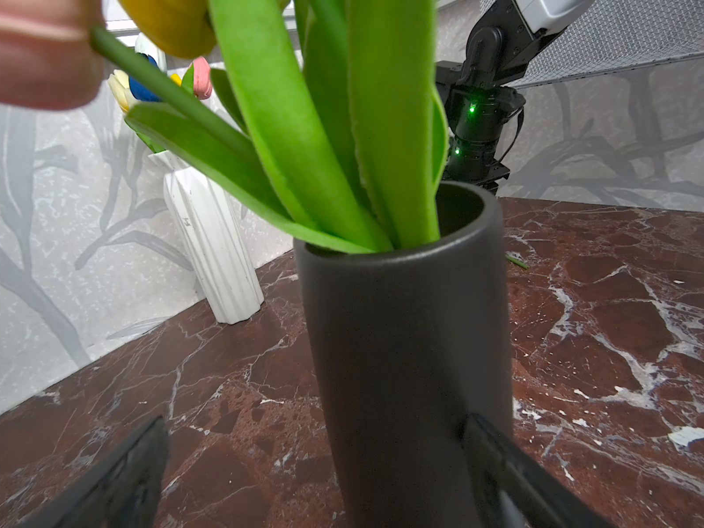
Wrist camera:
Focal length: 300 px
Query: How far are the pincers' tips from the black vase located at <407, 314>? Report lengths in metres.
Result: The black vase located at <407, 314> is 0.048 metres away.
